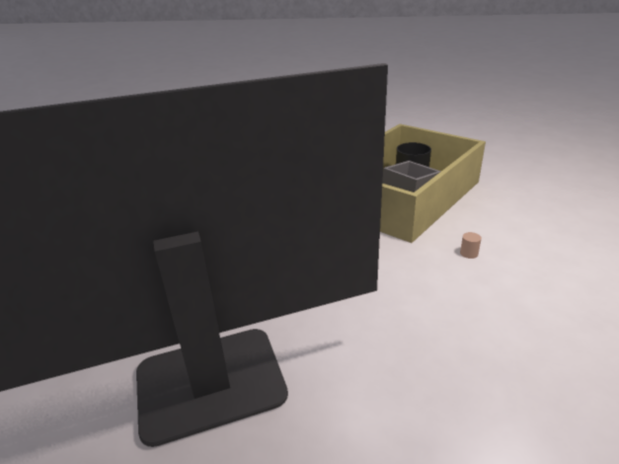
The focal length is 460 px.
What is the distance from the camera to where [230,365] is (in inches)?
29.21

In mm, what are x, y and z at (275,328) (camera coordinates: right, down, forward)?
(-60, 173, 824)

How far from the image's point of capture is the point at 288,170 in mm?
582

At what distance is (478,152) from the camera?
1.20 meters

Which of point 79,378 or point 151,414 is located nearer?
point 151,414

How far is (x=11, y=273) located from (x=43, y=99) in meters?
2.04

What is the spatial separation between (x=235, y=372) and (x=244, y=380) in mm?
23

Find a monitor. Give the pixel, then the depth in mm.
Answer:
[166, 193], 543 mm

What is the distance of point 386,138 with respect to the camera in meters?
1.30

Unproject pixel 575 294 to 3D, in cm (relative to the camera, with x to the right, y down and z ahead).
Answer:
(50.3, 11.9, 86.7)

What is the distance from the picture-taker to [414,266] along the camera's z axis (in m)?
0.96

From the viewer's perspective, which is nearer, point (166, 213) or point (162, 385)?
point (166, 213)

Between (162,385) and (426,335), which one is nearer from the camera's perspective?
(162,385)

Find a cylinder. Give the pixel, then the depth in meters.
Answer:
[470, 245], 0.960 meters

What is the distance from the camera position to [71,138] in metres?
0.48

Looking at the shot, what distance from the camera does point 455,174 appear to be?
1.11m

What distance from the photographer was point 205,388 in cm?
68.7

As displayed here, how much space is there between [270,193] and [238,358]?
31.4 centimetres

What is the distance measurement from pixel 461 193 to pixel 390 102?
87.4 cm
